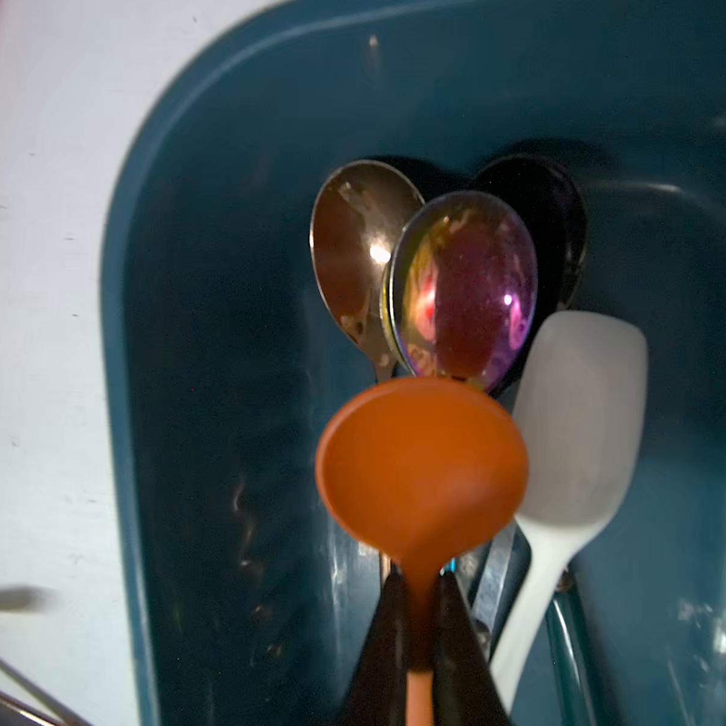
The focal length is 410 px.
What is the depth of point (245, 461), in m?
0.119
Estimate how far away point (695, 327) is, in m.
0.116
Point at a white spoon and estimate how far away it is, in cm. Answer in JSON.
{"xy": [578, 414], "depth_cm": 10.0}
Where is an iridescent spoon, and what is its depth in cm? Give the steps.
Pixel: (460, 278)
Edge pixels: (389, 269), (535, 303)
Span in the image = √((535 - 389)² + (303 - 269)²) = 150 px
Actual span ≈ 3.5 cm
Depth = focal length · actual span / span in the image = 410 · 3.5 / 150 = 9.6 cm
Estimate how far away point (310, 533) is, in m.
0.145
